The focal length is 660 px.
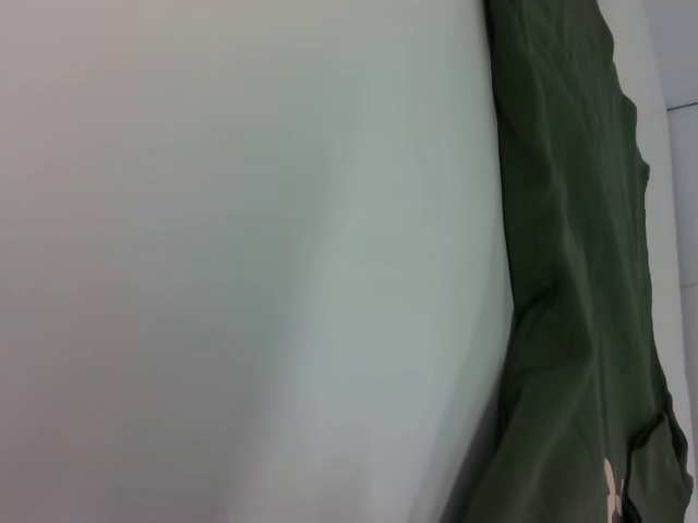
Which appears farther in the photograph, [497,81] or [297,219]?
[497,81]

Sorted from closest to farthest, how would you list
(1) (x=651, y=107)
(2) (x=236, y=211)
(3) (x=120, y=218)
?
(3) (x=120, y=218) → (2) (x=236, y=211) → (1) (x=651, y=107)

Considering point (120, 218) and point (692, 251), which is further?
point (692, 251)

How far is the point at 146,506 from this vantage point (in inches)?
4.30

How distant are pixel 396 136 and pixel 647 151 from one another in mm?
798

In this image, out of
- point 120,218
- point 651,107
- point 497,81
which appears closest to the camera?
point 120,218

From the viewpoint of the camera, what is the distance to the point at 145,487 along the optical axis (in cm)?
11.0

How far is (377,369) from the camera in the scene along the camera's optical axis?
0.602 feet

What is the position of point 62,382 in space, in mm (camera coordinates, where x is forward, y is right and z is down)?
(99, -41, 17)

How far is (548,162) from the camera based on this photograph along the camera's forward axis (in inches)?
12.36

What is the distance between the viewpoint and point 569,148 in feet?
1.368

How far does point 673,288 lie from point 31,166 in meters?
1.023

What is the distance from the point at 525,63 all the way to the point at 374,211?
0.170 meters

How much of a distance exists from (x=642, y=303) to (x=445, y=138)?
49.4 centimetres

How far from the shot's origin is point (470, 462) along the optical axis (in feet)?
0.764

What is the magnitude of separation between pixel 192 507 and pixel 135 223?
0.166 feet

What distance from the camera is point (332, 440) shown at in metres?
0.159

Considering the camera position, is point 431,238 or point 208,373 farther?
point 431,238

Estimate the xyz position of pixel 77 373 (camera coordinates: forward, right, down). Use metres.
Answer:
(0.101, -0.040, 0.016)

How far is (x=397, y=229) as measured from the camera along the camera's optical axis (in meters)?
0.207

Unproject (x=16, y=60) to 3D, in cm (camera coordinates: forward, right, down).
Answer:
(9.9, -4.8, -3.0)

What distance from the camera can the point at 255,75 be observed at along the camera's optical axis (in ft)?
0.495
